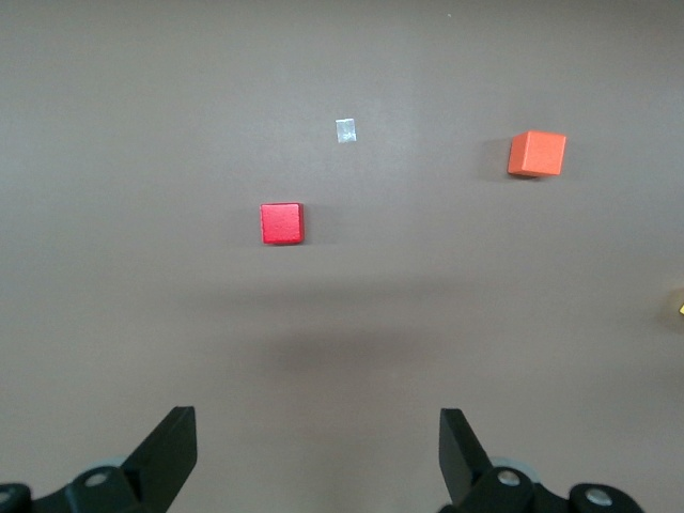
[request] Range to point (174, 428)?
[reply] 0.133 metres.
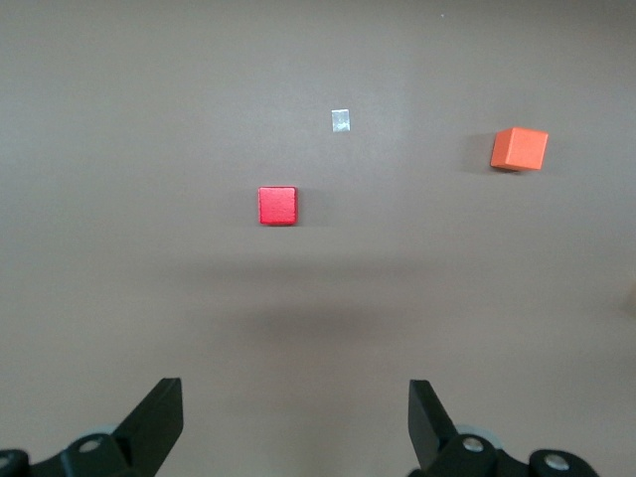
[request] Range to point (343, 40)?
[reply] 0.523 metres.
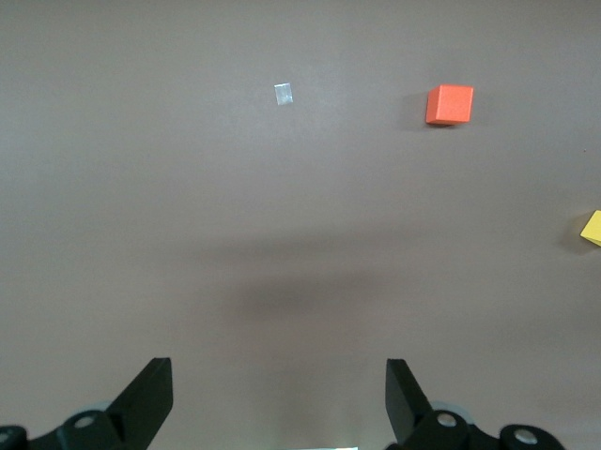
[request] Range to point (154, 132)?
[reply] 0.567 metres.
